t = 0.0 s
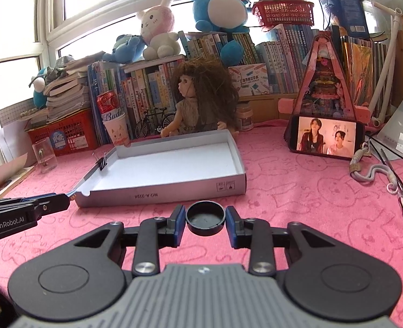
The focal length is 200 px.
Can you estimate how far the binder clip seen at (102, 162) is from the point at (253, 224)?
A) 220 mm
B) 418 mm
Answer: B) 418 mm
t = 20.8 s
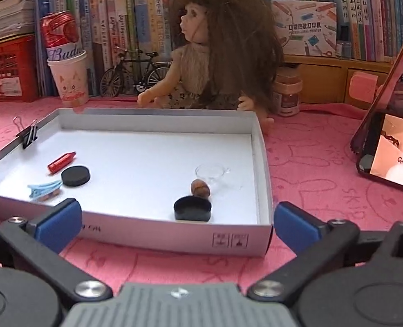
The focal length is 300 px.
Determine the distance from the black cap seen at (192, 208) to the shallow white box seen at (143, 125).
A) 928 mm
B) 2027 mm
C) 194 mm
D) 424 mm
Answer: C) 194 mm
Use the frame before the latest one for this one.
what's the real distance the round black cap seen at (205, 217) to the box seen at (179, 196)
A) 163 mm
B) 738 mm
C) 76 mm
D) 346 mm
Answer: A) 163 mm
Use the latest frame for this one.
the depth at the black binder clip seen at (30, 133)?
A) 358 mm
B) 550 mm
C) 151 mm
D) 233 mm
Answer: A) 358 mm
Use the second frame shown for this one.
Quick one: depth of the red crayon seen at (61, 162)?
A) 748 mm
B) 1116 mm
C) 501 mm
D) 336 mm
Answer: D) 336 mm
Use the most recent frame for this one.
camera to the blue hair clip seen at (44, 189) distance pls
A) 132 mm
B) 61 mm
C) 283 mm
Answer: C) 283 mm
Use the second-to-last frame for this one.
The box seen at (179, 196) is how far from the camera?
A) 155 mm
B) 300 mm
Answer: B) 300 mm
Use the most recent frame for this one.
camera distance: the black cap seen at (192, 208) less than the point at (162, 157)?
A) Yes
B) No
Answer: A) Yes
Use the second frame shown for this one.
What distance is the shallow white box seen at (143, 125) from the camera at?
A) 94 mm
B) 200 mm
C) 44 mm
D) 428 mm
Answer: D) 428 mm
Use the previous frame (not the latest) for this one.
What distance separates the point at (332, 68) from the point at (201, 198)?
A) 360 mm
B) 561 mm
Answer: A) 360 mm
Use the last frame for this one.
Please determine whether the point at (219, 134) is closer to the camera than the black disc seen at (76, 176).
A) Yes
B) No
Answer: B) No
